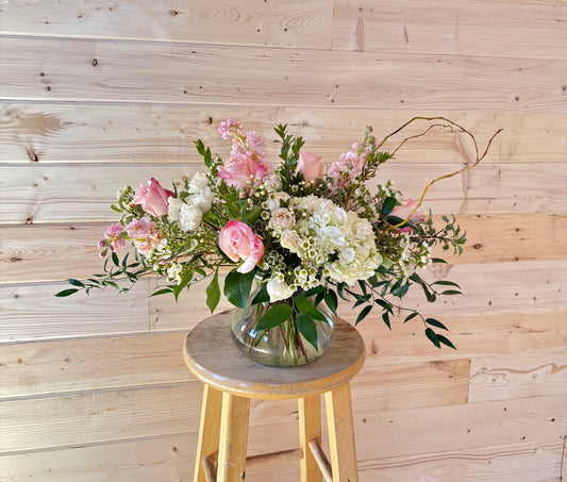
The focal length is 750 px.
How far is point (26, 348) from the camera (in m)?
1.57
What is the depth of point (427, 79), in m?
1.64
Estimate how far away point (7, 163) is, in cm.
150.4
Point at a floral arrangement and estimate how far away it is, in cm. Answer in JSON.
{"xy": [283, 232], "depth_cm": 112.3}
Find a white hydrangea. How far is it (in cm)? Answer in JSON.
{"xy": [334, 239], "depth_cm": 113.3}
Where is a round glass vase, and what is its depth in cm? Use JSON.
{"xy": [279, 337], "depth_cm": 125.5}
